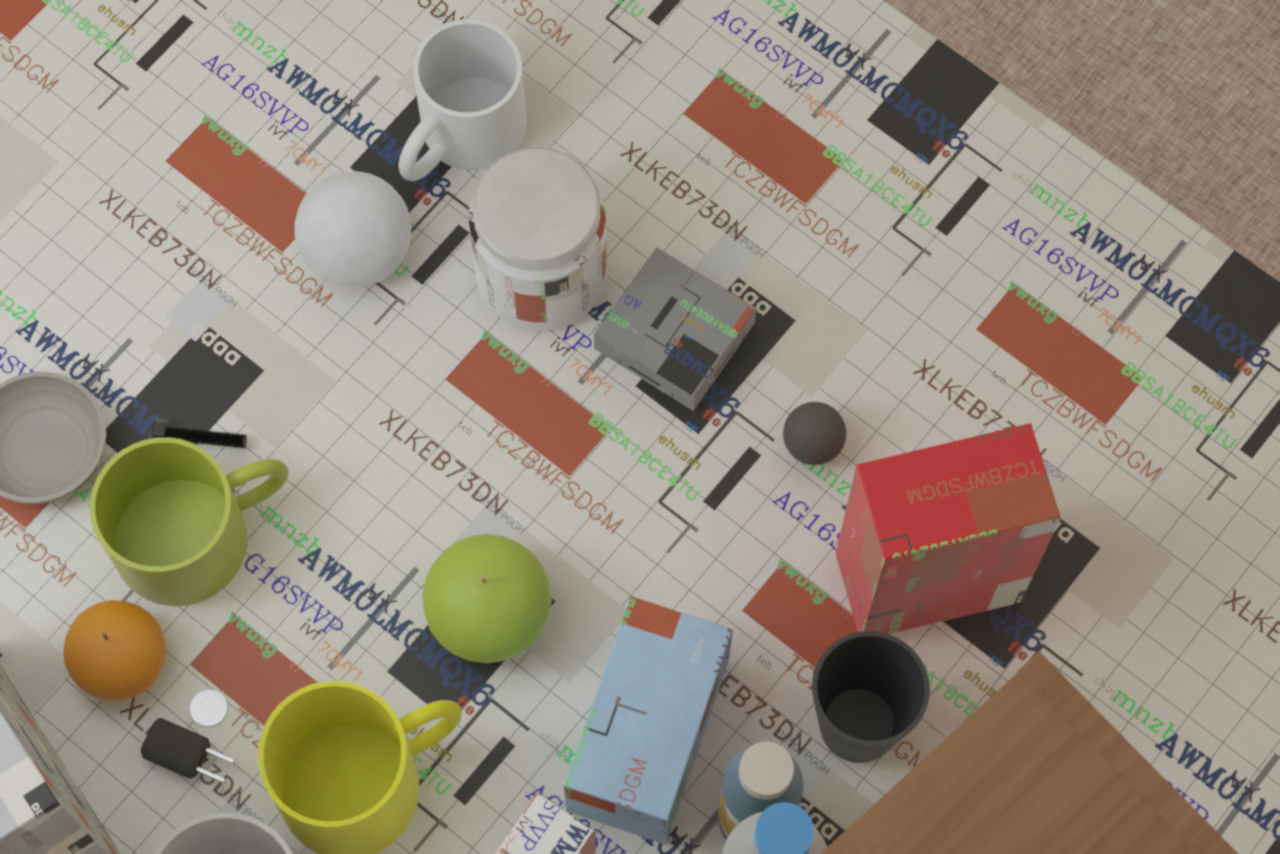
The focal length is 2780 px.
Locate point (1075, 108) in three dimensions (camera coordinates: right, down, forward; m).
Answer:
(0.415, -0.303, 2.649)

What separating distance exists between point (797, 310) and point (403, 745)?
40.0cm

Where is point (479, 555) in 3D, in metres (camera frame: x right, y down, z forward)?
(-0.096, 0.077, 1.656)

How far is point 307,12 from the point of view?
1853 millimetres

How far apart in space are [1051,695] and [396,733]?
62.3cm

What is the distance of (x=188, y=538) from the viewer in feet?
5.665

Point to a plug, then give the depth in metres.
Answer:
(178, 749), 1.667 metres

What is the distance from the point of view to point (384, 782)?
1.676 metres

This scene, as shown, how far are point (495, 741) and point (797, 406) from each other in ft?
0.940

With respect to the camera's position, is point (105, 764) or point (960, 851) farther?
point (105, 764)

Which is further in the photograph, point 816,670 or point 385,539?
point 385,539

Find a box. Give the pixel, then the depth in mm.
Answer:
[674, 328], 1750 mm

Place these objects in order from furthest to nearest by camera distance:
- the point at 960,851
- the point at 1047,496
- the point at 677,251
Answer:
the point at 677,251, the point at 1047,496, the point at 960,851

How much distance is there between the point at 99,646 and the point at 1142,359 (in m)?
0.675

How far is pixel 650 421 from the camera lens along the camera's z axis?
1758 millimetres

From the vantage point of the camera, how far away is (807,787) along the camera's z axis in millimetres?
1680

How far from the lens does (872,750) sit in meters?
1.619

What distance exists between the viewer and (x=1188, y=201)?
8.586ft

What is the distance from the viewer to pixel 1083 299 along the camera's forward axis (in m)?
1.786
